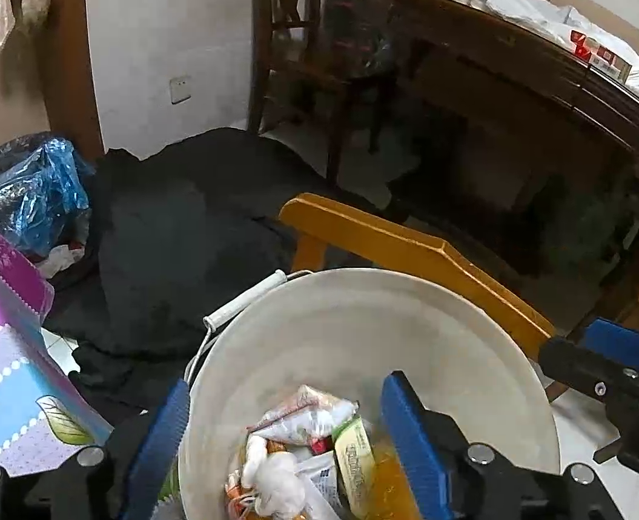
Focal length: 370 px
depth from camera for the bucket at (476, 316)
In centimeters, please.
It's roughly 26cm from the lens.
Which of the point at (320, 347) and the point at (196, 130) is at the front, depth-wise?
Pretty sure it's the point at (320, 347).
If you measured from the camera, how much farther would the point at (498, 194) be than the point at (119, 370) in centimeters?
Looks like 29cm.
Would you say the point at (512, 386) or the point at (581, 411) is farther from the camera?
It's the point at (581, 411).
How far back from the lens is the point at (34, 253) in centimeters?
Maybe 70cm.
